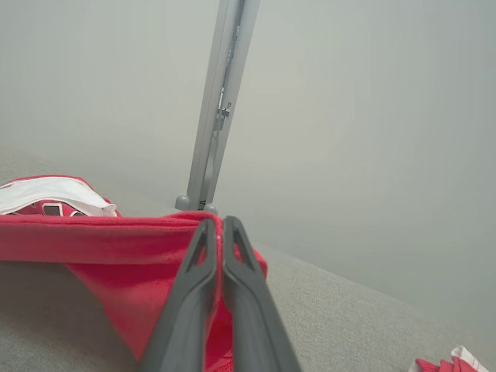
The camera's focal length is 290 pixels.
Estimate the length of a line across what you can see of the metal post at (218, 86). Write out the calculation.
Actual span: about 7.3 cm
Edge pixels: (206, 84), (238, 91)
Span in pixels = sqrt((238 - 206)^2 + (91 - 84)^2) = 33 px
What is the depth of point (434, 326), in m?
0.340
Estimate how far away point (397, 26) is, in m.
0.479
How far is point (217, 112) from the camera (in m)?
0.656
